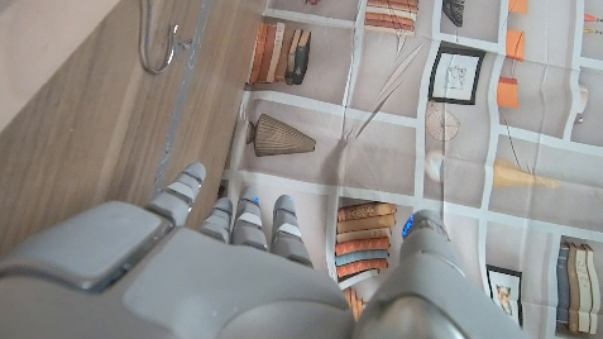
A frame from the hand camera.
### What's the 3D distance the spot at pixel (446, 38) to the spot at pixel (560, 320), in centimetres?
Somewhere around 55.4 cm.

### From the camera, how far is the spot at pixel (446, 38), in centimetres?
Its depth is about 60.4 cm.

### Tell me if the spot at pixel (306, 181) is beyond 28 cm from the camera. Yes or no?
Yes

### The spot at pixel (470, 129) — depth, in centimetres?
58.2 cm or so.

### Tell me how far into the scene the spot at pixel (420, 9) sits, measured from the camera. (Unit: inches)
Its depth is about 23.9 in.

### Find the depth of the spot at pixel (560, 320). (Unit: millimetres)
It's 568 mm away.

